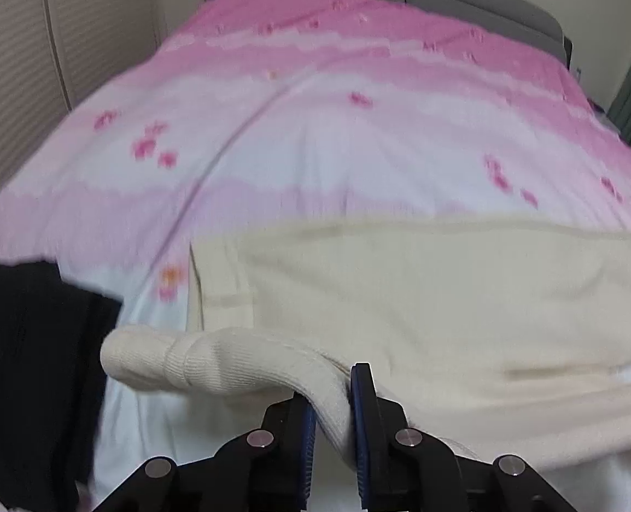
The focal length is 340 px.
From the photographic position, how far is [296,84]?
588mm

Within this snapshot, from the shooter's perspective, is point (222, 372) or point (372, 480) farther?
point (222, 372)

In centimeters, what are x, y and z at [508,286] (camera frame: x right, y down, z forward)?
(21.2, 3.0, 32.5)

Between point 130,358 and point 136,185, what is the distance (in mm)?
357

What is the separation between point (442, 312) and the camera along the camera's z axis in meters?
0.302

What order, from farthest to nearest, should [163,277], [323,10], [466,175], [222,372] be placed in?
[323,10] → [466,175] → [163,277] → [222,372]

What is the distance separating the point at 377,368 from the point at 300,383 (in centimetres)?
17.5

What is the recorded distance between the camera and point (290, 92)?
0.563 metres

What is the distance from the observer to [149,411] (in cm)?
26.0

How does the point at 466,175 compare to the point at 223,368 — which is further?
the point at 466,175

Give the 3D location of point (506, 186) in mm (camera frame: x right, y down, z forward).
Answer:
(286, -112, 443)

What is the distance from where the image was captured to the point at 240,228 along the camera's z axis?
382mm

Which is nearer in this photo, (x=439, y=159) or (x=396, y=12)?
(x=439, y=159)

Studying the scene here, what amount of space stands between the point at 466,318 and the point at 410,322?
0.193ft

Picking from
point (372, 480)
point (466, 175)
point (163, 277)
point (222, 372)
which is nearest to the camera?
point (372, 480)

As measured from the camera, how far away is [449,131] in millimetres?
531

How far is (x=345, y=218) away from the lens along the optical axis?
14.72 inches

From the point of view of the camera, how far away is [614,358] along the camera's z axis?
0.889ft

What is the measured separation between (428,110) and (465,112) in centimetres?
9.3

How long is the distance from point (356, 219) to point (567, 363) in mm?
281

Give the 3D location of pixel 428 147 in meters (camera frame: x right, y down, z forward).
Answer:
(0.172, -0.170, 0.480)

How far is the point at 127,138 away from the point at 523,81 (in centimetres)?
112.4

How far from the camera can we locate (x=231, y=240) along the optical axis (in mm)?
349
